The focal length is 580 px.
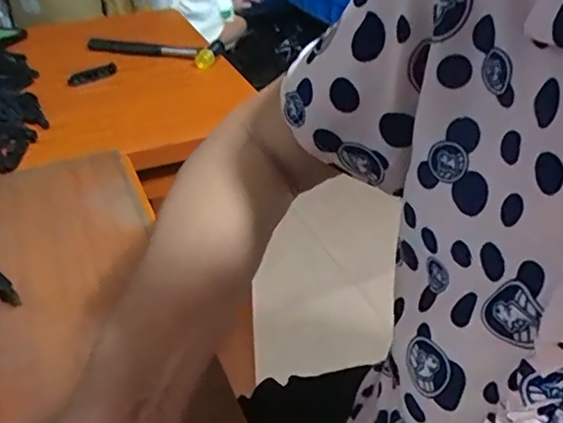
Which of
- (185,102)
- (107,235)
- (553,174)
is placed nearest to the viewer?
(553,174)

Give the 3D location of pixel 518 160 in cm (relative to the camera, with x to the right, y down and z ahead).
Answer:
(9.5, -2.0, 23.6)

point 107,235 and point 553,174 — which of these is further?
point 107,235

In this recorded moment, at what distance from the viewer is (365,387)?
48.2cm

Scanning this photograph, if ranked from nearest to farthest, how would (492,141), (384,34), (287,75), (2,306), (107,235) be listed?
(492,141) → (384,34) → (287,75) → (2,306) → (107,235)

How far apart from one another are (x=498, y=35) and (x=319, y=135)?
0.422ft

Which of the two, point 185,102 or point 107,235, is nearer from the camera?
point 107,235

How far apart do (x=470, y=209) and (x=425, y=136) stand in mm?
42

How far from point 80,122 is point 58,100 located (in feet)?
0.158

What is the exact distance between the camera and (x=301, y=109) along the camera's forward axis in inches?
13.50

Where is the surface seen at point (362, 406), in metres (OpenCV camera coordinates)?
(0.064, 0.154, 0.461)

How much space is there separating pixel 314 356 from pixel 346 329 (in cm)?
10.4

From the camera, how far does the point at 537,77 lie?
22.6cm

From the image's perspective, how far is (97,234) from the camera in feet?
1.734

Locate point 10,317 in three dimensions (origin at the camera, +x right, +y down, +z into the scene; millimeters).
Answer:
(-211, 83, 440)

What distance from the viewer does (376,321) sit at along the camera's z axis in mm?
1403

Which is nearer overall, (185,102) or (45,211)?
(45,211)

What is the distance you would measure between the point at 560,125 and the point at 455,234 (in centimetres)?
8.0

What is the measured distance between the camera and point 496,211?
25.1 cm

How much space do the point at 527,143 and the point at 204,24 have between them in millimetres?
998

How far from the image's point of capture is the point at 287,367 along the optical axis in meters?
1.277

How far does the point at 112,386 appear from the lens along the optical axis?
256 millimetres

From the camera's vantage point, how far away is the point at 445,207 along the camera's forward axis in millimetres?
281
